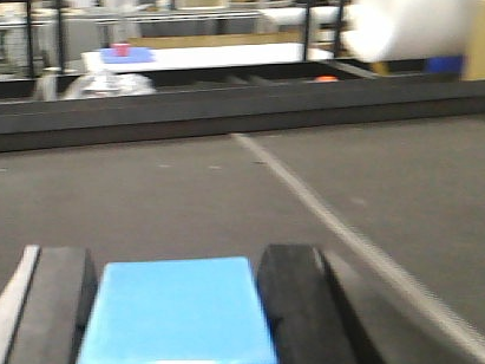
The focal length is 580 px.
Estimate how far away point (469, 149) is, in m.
1.082
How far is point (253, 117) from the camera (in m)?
1.212
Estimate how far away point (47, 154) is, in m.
1.127
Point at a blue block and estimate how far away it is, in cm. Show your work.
Location: (178, 358)
Edge pixels: (82, 345), (272, 345)
Apparent size = 272 - 82 = 190 px
Real size ≈ 2.7 cm
Distance from the camera = focal length · real size / apparent size = 580 · 2.7 / 190 = 8.2 cm
